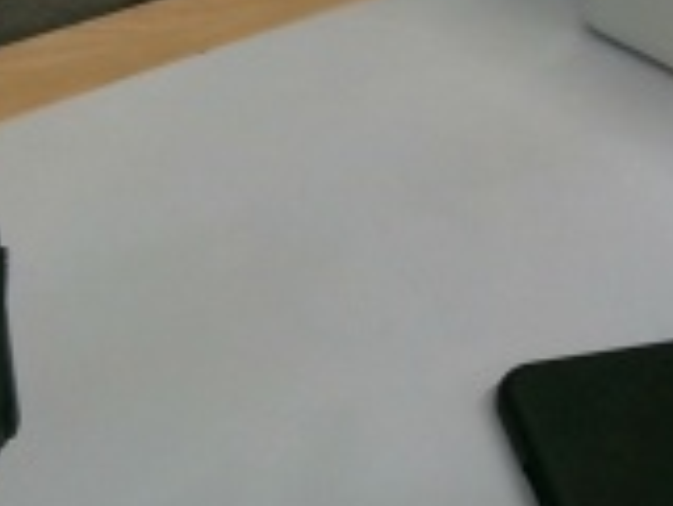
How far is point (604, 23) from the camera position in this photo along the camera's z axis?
0.426 m

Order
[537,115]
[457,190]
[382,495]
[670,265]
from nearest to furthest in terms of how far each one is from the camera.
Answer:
[382,495] < [670,265] < [457,190] < [537,115]

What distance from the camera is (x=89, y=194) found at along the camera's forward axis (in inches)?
13.43

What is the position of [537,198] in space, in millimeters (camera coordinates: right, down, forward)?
(76, -21, 344)

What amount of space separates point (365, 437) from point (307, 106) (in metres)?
0.173

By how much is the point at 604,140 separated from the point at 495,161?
50mm

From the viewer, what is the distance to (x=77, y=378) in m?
0.277

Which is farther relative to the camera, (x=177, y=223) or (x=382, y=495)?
(x=177, y=223)

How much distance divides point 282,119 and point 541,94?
0.379 ft

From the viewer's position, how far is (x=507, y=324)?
0.969 ft

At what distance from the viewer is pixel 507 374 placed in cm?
26.8

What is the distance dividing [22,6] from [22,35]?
0.378 ft

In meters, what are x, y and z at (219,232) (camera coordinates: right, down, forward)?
(-0.042, -0.008, 0.328)

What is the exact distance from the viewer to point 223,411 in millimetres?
268

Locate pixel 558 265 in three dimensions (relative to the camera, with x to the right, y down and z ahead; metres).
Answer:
(0.077, 0.004, 0.316)

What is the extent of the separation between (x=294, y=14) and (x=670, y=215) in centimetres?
24.4

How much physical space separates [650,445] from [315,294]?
11.5cm

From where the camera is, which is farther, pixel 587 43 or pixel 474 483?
pixel 587 43

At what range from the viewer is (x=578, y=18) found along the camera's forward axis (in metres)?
0.452

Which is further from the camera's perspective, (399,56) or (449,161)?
(399,56)

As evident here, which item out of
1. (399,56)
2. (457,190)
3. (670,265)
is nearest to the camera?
(670,265)

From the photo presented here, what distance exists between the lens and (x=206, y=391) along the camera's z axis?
0.274 meters

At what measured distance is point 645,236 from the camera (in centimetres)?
32.8
